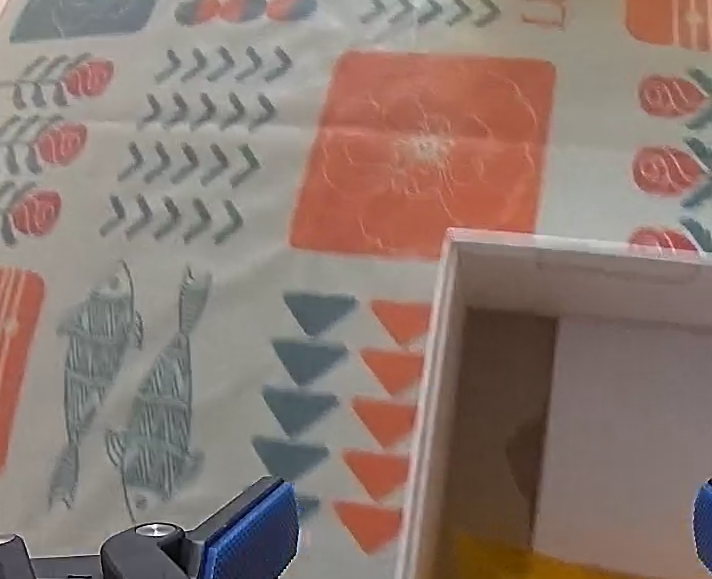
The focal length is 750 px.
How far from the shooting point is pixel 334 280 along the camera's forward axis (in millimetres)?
306

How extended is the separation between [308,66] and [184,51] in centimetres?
7.1

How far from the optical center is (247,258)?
317mm

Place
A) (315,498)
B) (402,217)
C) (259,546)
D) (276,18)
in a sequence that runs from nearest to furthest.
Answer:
(259,546)
(315,498)
(402,217)
(276,18)

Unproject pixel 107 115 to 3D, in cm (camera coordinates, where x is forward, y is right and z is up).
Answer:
(36.1, -13.0, 8.8)

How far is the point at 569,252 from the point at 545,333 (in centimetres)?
5.9

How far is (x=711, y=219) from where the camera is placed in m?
0.282

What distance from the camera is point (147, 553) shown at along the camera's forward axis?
9.3 cm

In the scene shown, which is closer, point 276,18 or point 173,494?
point 173,494

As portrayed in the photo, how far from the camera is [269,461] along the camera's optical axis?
0.940 ft

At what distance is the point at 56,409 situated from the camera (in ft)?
1.028

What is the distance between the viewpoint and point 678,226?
284 mm

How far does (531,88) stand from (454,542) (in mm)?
197

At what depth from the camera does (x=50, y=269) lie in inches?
13.30

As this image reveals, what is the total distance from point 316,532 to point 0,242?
21.7cm

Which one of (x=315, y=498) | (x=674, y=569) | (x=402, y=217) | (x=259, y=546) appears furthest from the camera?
(x=402, y=217)

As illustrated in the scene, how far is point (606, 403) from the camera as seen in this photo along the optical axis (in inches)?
10.16

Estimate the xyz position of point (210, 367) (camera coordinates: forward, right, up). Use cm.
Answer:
(30.4, -6.1, -3.2)

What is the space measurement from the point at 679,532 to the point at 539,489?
0.054m

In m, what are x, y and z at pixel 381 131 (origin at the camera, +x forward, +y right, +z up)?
(0.325, 0.010, 0.070)

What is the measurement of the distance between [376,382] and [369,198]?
0.260ft

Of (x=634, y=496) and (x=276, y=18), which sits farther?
(x=276, y=18)

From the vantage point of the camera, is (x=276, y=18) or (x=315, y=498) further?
(x=276, y=18)
